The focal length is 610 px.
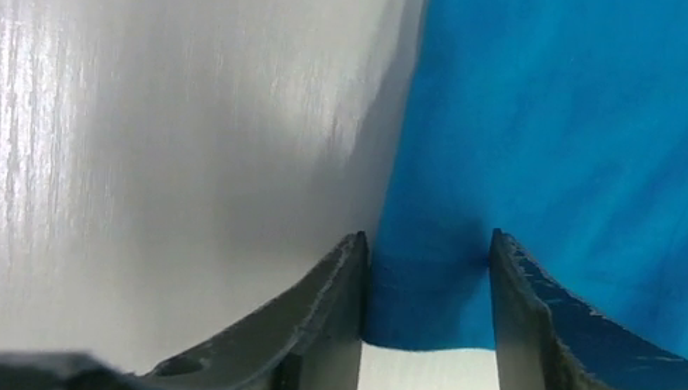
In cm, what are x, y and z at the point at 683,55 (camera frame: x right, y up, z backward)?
(10.1, 4.2, -16.8)

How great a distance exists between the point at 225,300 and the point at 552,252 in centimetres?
9.0

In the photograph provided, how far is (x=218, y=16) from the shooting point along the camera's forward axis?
13.0 centimetres

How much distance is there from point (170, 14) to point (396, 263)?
76 millimetres

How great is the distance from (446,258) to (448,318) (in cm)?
1.7

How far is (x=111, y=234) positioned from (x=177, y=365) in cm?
6.5

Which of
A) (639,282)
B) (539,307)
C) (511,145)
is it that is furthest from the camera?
(639,282)

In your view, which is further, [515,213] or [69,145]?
[515,213]

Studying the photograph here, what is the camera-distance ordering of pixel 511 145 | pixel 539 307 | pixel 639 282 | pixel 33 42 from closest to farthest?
pixel 539 307
pixel 33 42
pixel 511 145
pixel 639 282

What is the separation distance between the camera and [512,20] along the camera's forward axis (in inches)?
5.80

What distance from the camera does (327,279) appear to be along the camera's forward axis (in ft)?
0.369

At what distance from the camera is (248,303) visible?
15.0cm

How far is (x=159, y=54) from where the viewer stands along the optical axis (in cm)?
12.9

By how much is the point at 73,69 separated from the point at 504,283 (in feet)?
0.306

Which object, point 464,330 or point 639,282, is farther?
point 639,282

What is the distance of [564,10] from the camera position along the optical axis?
152mm

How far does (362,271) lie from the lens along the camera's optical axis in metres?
0.136

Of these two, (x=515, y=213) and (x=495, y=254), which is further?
(x=515, y=213)

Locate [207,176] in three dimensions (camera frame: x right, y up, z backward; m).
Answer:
(-0.029, 0.004, -0.139)

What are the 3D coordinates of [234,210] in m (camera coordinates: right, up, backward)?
(-0.024, -0.003, -0.143)

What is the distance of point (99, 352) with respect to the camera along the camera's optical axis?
0.465 ft

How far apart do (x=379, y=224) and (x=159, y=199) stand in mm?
51

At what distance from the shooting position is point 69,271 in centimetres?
13.5
